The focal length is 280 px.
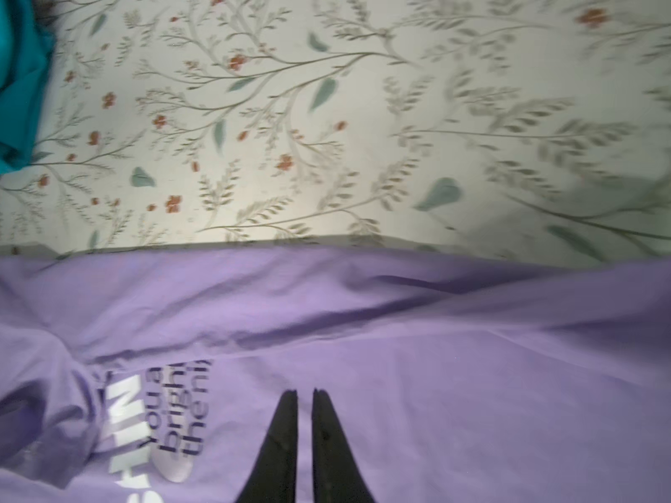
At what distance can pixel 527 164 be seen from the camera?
0.195 metres

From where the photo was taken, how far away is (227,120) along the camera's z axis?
0.237m

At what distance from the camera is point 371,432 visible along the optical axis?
18.9cm

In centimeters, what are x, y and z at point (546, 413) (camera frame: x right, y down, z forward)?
(11.8, 8.6, 17.7)

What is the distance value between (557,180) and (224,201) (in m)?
0.233

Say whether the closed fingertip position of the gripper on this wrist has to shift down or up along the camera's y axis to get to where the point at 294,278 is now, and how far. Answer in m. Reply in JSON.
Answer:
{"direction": "up", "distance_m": 0.030}

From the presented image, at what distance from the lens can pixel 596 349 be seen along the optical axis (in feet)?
0.564

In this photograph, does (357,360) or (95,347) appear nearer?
(357,360)

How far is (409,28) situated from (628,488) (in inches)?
11.67

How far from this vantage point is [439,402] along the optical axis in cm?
18.6

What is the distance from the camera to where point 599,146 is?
19.0cm

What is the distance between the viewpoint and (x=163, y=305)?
22.5 cm

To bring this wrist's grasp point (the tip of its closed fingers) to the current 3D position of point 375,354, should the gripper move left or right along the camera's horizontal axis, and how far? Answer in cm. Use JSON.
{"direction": "right", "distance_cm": 3.7}

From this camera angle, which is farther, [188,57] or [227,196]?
[188,57]

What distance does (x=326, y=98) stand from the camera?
0.736ft

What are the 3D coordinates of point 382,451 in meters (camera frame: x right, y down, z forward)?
(0.029, 0.119, 0.187)

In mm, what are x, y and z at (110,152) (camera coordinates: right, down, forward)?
(-224, -92, 255)

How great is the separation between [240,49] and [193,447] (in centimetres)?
31.4

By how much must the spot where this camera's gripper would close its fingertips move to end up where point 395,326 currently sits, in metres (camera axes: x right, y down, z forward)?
(0.050, -0.002, 0.099)

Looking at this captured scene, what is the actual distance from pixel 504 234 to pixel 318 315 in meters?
0.131

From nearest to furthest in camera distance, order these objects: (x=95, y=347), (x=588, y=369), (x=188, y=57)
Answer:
(x=588, y=369)
(x=95, y=347)
(x=188, y=57)

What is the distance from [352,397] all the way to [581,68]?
249mm

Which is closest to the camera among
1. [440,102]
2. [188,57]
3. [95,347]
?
[440,102]

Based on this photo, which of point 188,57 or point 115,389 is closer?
point 115,389

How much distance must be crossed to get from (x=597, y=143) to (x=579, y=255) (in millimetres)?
66

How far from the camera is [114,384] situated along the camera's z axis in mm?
224

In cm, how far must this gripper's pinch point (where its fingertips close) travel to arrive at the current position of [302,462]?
13.0
